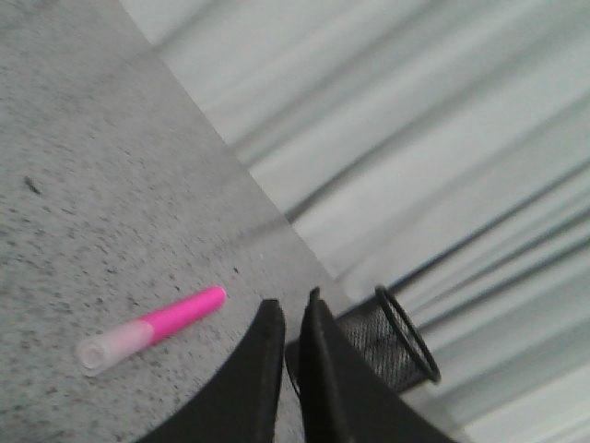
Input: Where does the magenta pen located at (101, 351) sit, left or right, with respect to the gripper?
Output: Left, that's it.
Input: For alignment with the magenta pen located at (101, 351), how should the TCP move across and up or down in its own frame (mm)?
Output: It's 88 mm left and 67 mm down in the gripper's frame.
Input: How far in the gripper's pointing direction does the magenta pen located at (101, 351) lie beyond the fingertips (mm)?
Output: 79 mm forward.
